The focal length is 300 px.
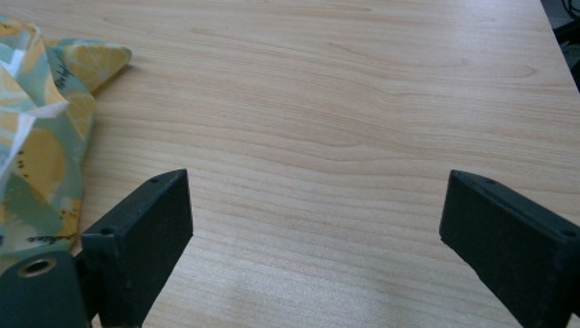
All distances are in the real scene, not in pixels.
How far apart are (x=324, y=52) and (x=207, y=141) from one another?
110 millimetres

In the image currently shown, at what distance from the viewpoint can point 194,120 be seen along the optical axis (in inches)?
7.31

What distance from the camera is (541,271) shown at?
0.202ft

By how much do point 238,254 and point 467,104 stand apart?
0.159 meters

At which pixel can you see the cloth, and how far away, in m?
(41, 129), 0.131 m

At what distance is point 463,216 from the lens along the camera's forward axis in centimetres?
8.4

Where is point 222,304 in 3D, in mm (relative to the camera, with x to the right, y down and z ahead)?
(-28, 59, 124)

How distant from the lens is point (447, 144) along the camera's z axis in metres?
0.164

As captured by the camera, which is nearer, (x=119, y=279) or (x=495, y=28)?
(x=119, y=279)

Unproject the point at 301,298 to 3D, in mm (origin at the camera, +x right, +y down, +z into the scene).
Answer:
(5, 56, 123)

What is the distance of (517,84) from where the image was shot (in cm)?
18.8

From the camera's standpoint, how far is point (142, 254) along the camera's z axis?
6.7 cm

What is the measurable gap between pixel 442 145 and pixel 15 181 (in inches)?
7.90

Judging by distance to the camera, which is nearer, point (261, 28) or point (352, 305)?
point (352, 305)

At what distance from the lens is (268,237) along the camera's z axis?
5.49 inches

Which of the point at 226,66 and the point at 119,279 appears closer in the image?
the point at 119,279

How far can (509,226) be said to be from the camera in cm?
6.9

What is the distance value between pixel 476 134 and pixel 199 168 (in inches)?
6.18
